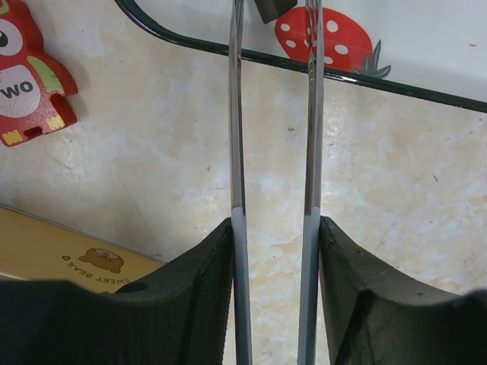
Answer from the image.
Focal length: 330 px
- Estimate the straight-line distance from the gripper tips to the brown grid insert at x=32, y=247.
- 152 mm.
